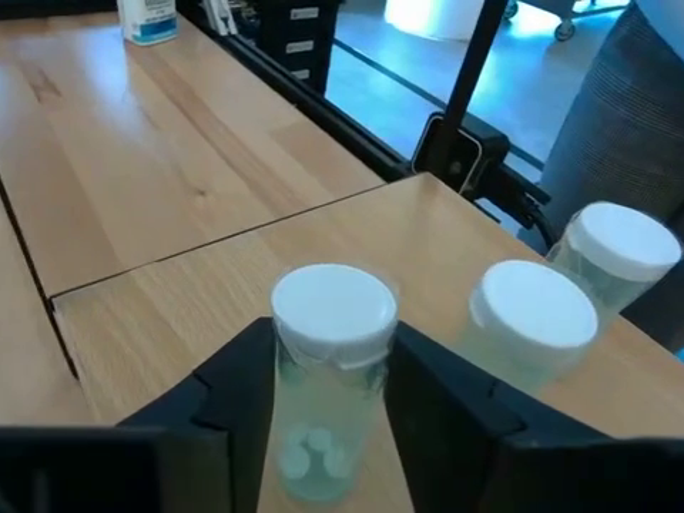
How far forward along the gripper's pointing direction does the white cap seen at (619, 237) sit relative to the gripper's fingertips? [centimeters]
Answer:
2.7
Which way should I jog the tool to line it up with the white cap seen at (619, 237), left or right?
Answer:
right
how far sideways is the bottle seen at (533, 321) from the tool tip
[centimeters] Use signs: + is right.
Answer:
+4.5
